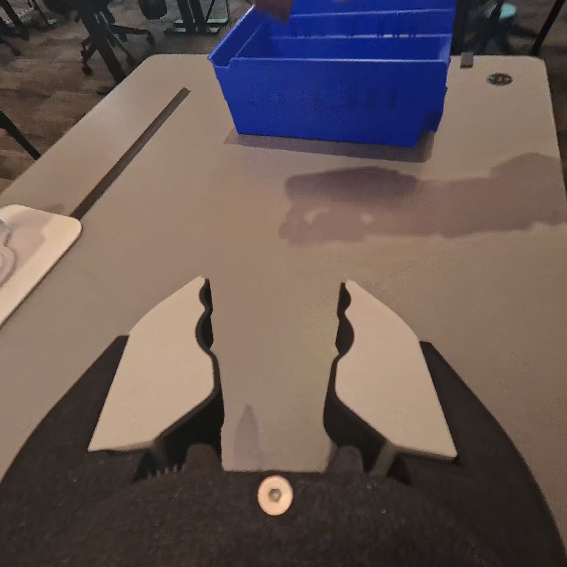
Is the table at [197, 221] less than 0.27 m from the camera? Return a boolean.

False

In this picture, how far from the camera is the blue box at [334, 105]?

~38 cm.

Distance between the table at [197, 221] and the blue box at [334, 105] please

~23 cm.

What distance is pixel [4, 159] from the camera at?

~196 cm.

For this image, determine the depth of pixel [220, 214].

~37 cm.

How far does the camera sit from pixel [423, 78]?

~32 cm.

